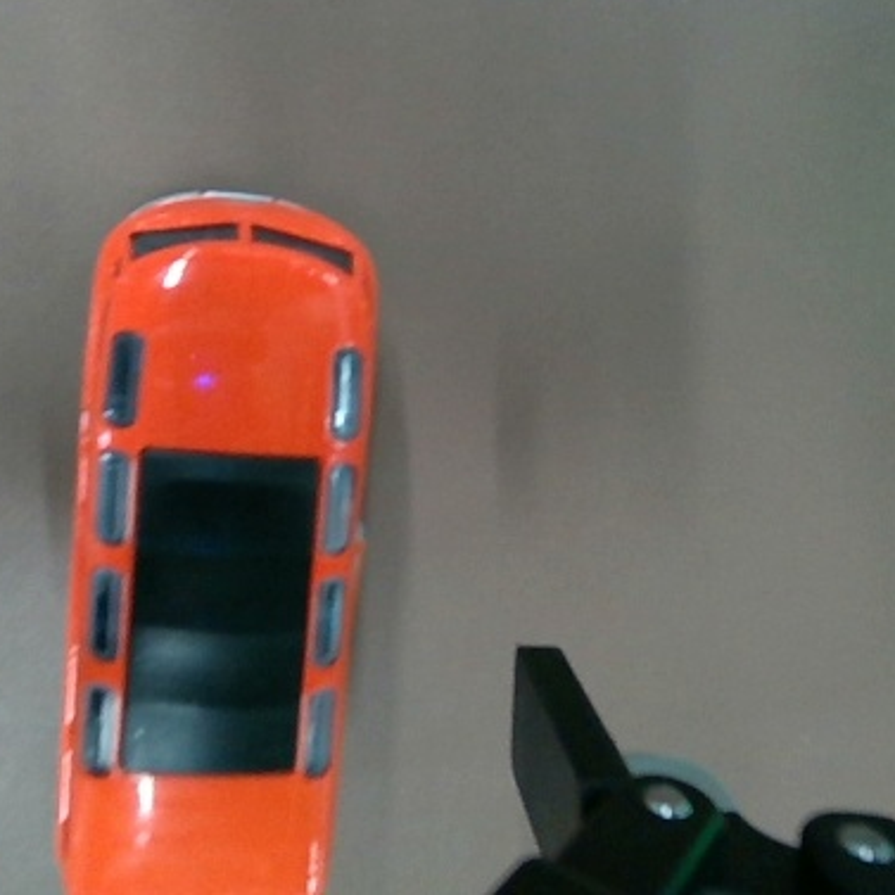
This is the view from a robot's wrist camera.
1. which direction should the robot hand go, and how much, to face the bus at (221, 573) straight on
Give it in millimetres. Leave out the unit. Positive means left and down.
5, -18
